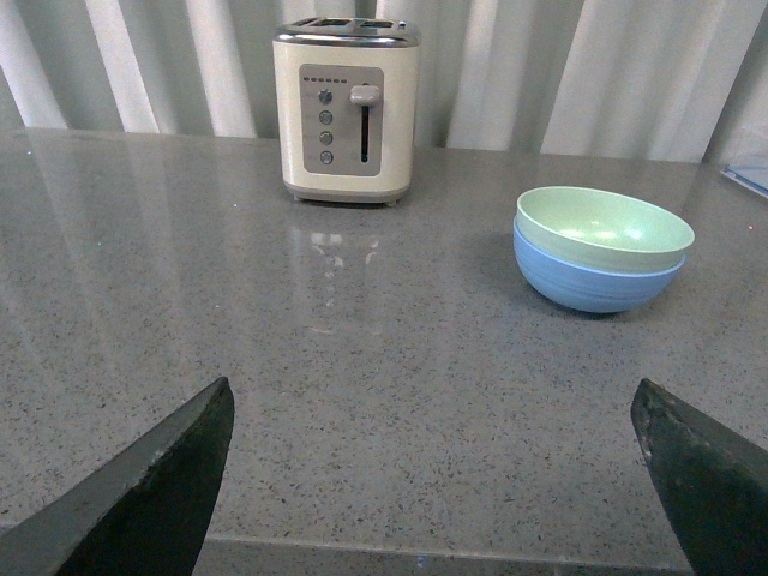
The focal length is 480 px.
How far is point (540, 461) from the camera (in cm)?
26.3
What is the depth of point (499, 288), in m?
0.419
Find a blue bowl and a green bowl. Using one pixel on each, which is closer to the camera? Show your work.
Blue bowl: pixel (582, 288), depth ≈ 35.0 cm
Green bowl: pixel (595, 228), depth ≈ 44.0 cm
Compare the depths: 35.0 < 44.0
Closer to the camera: blue bowl
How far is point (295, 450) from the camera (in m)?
0.264
